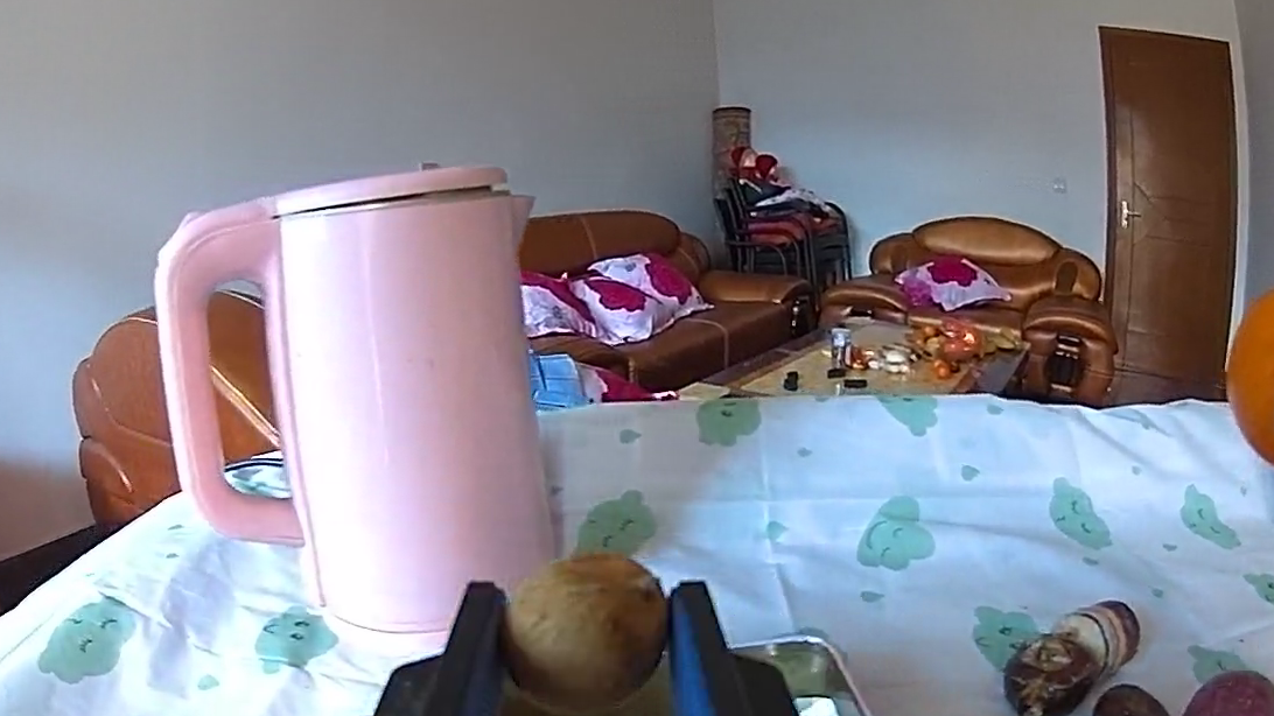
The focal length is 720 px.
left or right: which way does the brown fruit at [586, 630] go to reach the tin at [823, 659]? right
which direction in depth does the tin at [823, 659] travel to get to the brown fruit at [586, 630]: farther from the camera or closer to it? closer
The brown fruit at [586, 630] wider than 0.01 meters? yes
